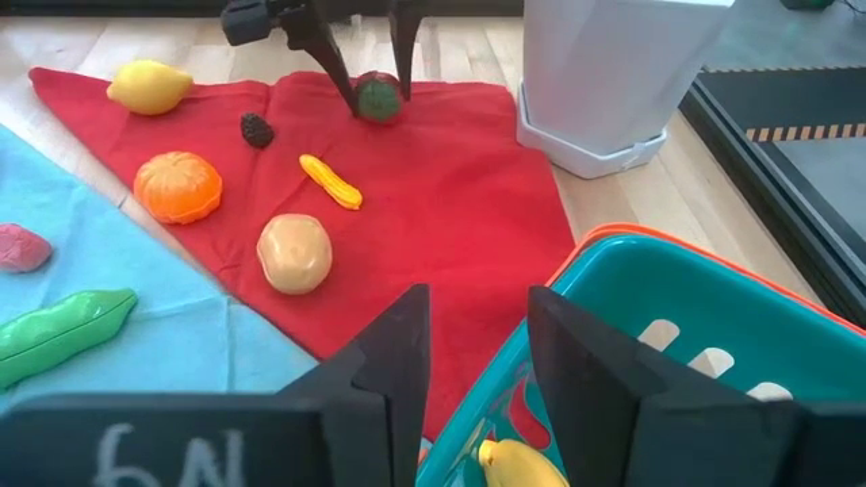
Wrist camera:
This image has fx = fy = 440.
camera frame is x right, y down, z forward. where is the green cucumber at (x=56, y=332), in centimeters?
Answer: -19.8, 4.8, 22.8
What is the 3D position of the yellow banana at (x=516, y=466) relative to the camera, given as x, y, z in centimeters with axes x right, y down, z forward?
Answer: 3.8, 10.2, 19.8
